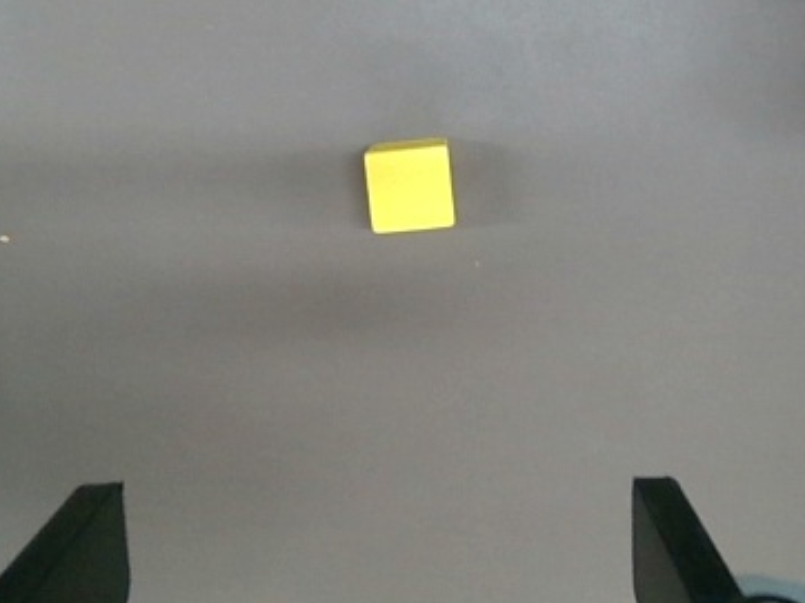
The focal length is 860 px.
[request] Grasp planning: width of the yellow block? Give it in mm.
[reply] 49 millimetres
